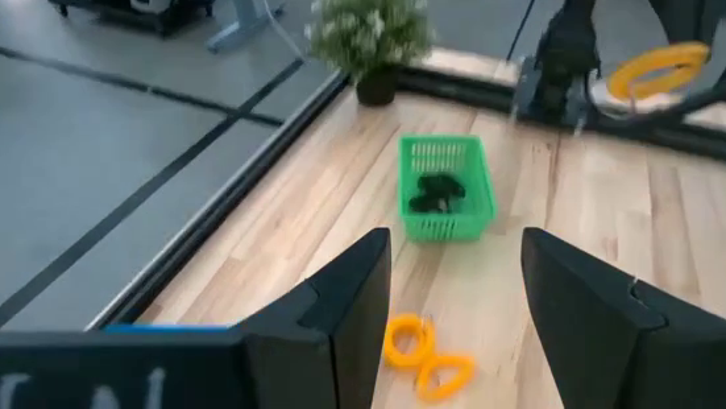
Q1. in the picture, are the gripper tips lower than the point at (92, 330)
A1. No.

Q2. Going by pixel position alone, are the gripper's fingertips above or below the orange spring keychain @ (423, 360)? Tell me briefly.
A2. The gripper's fingertips appear above the orange spring keychain @ (423, 360) in the picture.

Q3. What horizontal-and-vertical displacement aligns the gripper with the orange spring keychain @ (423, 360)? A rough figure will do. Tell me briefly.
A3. Adjust 1 centimetre to the left and 25 centimetres down.

